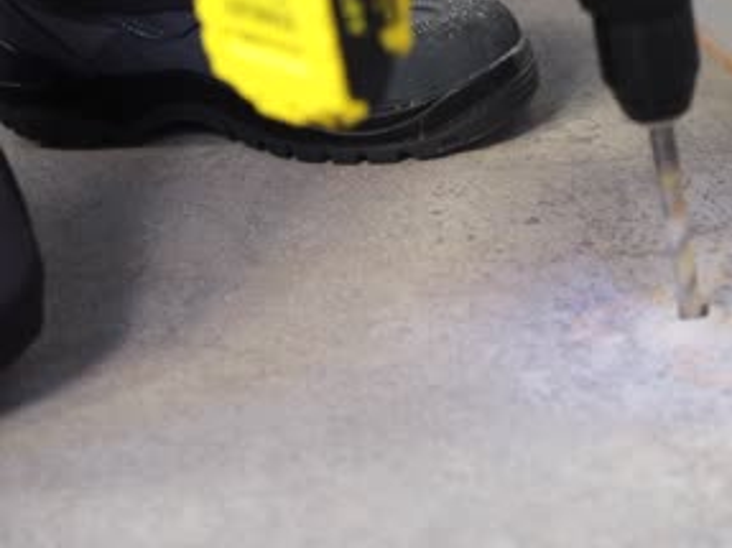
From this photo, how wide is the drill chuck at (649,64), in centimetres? 4.3 cm, roughly.
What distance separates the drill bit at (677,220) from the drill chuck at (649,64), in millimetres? Roughly 97 mm.
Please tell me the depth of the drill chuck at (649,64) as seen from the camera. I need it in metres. Roughly 1.071 m from the viewpoint.
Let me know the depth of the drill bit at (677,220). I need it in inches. Close to 45.0 in.
